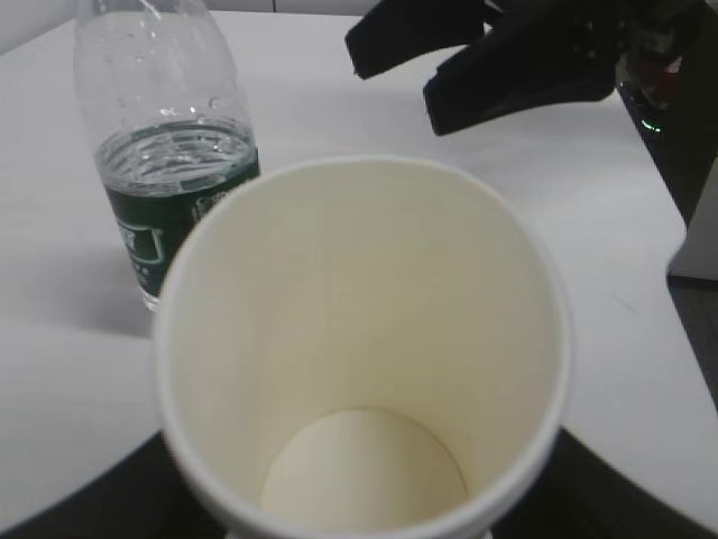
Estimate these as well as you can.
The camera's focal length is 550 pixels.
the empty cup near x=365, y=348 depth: 14.2cm
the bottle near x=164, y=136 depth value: 20.3cm
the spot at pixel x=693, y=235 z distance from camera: 129.8cm
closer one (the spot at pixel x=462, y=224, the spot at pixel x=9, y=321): the spot at pixel x=462, y=224
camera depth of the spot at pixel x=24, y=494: 19.4cm
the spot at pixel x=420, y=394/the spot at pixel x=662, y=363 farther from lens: the spot at pixel x=662, y=363
